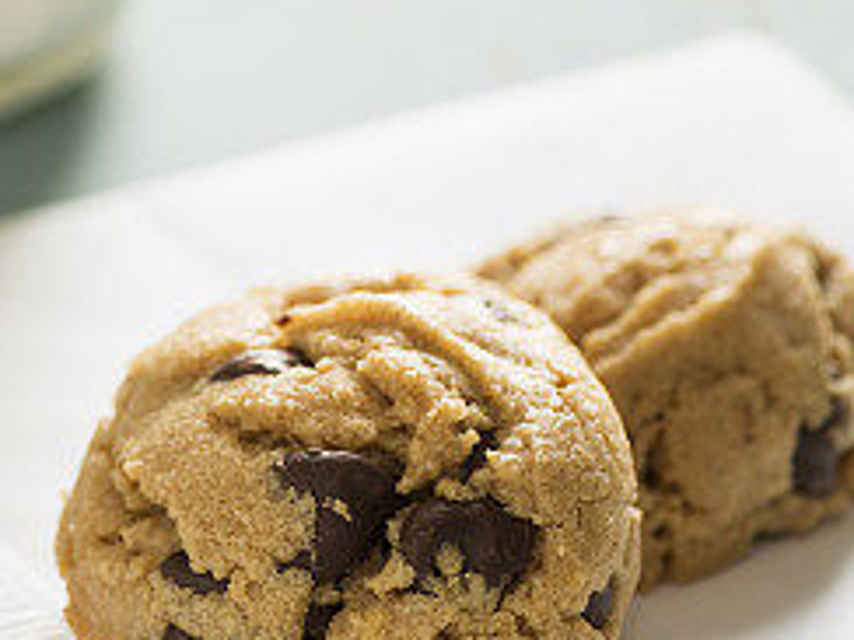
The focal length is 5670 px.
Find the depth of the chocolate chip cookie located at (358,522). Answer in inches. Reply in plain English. The chocolate chip cookie located at (358,522) has a depth from the camera of 17.4 inches.
